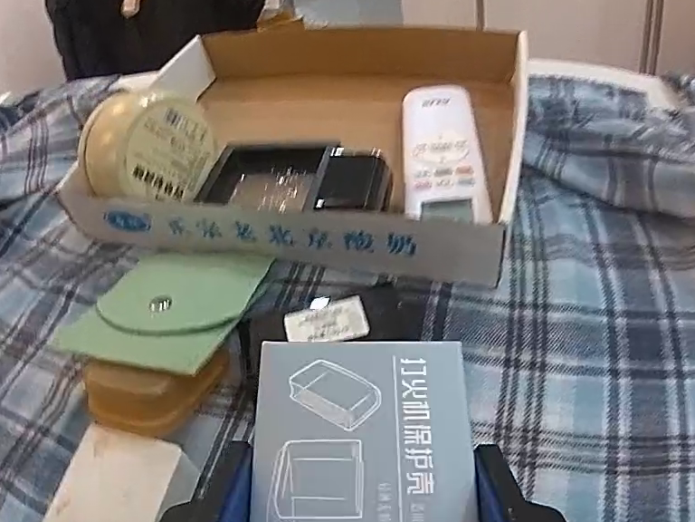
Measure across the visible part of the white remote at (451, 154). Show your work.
True size: about 4.2 cm
Edge pixels: (402, 157), (482, 153)
Apparent size = sqrt((482 - 402)^2 + (157 - 153)^2) = 80 px
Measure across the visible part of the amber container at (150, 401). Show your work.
True size: about 2.4 cm
Edge pixels: (156, 370), (164, 438)
Apparent size = sqrt((164 - 156)^2 + (438 - 370)^2) = 68 px
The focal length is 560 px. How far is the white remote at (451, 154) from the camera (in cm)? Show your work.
Distance from the camera = focal length * true size / apparent size = 560 * 4.2 / 80 = 29.4 cm
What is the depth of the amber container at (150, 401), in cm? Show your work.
Distance from the camera = focal length * true size / apparent size = 560 * 2.4 / 68 = 19.8 cm
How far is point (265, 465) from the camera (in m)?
0.112
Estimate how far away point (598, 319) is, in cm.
22.4
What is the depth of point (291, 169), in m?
0.297
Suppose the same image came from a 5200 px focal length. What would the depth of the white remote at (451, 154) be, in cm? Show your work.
Distance from the camera = focal length * true size / apparent size = 5200 * 4.2 / 80 = 273.0 cm
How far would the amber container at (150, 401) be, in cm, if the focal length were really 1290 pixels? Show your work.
Distance from the camera = focal length * true size / apparent size = 1290 * 2.4 / 68 = 45.5 cm
